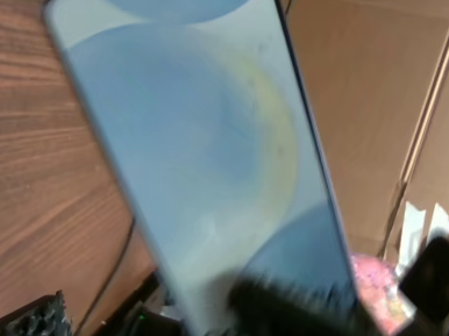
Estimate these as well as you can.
To line the hand up with the phone, how far left or right, and how far up or down? A rough figure will do.
3 centimetres to the left / 6 centimetres up
fingertips to the phone, forward component along the gripper's pointing direction only? A rough figure will do.
6 centimetres
